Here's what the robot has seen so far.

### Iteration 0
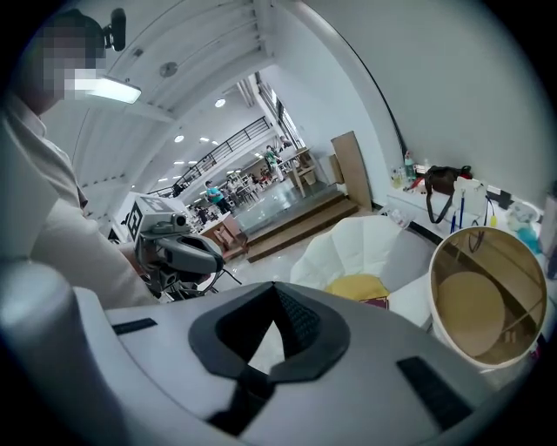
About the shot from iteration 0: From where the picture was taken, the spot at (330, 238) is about 0.95 metres away.
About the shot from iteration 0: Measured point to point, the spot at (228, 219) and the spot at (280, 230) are 0.95 metres apart.

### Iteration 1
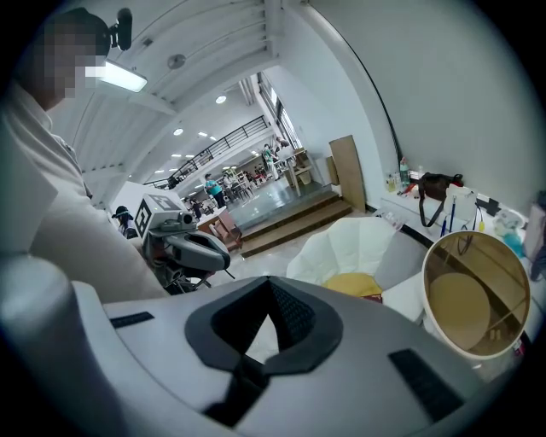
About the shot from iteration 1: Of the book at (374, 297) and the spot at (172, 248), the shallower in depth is the spot at (172, 248).
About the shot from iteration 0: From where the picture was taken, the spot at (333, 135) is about 1.75 metres away.
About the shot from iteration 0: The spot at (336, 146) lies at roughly 1.82 metres from the camera.
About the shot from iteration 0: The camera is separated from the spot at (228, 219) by 2.26 metres.
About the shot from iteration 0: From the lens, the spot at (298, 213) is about 2.22 metres away.
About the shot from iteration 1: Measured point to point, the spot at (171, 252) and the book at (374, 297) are 0.84 metres apart.
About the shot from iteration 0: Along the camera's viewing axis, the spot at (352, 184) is 1.88 metres out.
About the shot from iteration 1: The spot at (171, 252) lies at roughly 0.17 metres from the camera.
